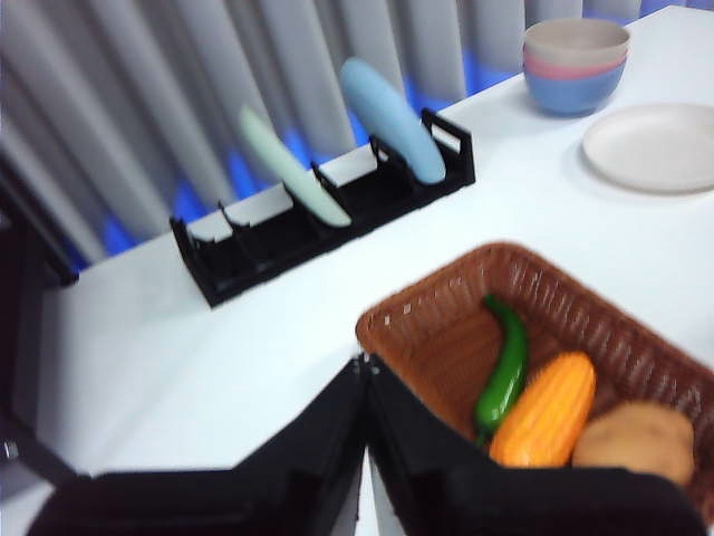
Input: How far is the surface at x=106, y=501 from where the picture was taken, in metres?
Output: approximately 0.05 metres
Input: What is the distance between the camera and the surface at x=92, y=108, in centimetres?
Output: approximately 66 centimetres
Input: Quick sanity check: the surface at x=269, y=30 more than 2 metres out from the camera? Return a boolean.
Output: false
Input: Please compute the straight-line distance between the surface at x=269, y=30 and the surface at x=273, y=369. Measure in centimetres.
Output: approximately 50 centimetres
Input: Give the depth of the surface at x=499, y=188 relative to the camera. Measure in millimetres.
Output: approximately 707 millimetres
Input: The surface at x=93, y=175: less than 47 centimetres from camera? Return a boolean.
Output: false
